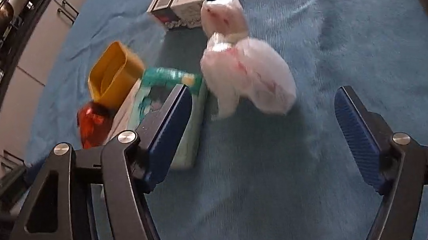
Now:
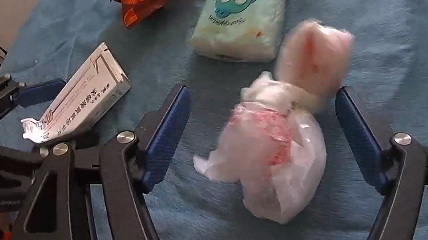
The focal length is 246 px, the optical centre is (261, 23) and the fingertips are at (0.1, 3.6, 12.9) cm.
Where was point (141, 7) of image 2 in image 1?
[92, 140]
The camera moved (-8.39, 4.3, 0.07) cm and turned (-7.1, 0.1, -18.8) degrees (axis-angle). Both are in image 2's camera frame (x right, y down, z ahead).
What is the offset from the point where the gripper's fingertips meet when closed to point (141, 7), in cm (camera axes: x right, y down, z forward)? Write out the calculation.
Same point in image 1: (92, 140)
Lens distortion: too large to triangulate
Estimated depth: about 18.6 cm
Right of the camera: about -10.0 cm
Down from the camera: about -1.3 cm
From the fingertips = (right, down, depth) - fingertips = (-10.0, -1.3, 18.6) - (0.1, 3.6, 12.9) = (-10.1, -4.9, 5.7) cm
Between the fingers? no
